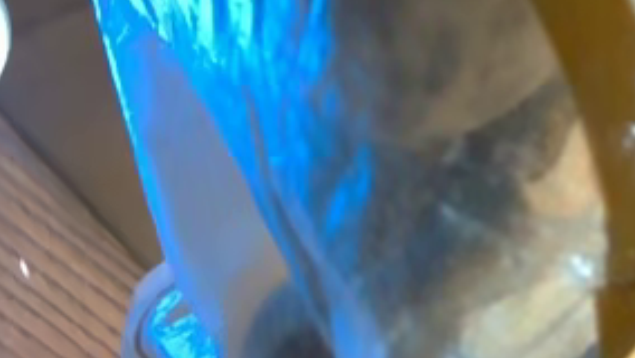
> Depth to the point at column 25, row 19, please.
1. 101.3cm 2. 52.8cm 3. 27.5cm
3
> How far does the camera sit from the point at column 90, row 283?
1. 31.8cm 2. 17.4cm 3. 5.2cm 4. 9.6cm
1
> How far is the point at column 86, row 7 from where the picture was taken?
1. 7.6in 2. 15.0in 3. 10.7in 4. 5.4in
3
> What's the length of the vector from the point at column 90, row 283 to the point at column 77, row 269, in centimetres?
0.8cm
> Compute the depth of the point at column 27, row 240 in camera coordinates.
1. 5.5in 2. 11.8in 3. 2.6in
2
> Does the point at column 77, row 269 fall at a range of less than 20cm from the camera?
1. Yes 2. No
2
